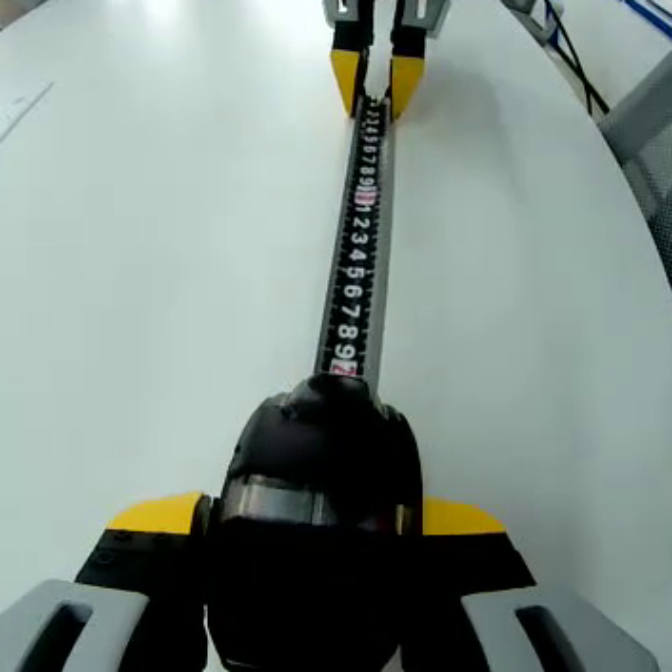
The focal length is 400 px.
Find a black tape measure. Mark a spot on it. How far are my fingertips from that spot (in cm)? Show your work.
Where the fingertips would meet: pixel (325, 496), depth ≈ 11.6 cm
Black tape measure: pixel (351, 339), depth ≈ 18.2 cm
Ahead = object depth - fingertip depth = 18.2 - 11.6 = 6.6 cm
Right of the fingertips ≈ 1.3 cm
Down from the fingertips ≈ -4.4 cm
Distance = √(ahead² + right² + down²) = √(6.6² + 1.3² + (-4.4)²) = 8.0 cm
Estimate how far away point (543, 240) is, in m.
0.213
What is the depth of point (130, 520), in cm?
8.6
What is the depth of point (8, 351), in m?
0.197
